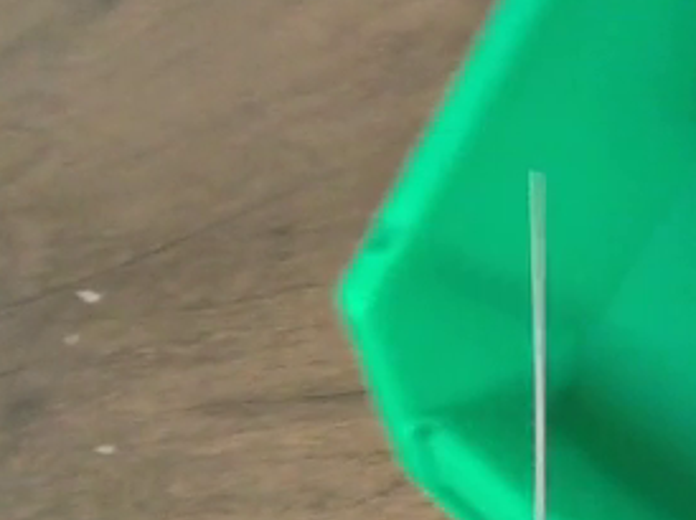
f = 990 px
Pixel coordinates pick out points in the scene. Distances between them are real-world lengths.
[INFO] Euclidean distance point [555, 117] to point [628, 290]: 6 cm
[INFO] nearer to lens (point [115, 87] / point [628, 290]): point [628, 290]
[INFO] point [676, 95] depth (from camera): 23 cm
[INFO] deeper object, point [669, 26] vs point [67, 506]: point [67, 506]
